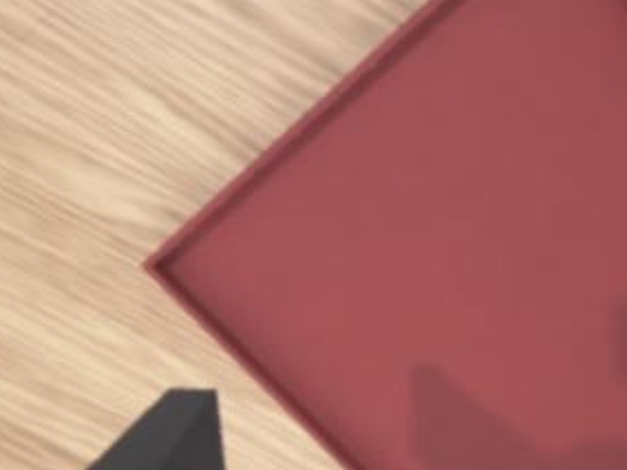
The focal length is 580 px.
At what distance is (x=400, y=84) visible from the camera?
0.189 metres

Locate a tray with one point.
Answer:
[539, 307]

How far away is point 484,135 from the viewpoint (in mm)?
187

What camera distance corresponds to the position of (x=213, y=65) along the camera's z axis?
20.2 cm

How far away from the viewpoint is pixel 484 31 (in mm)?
179

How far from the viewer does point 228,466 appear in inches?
9.59

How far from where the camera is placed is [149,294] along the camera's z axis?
229mm

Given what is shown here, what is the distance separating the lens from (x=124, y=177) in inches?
8.62
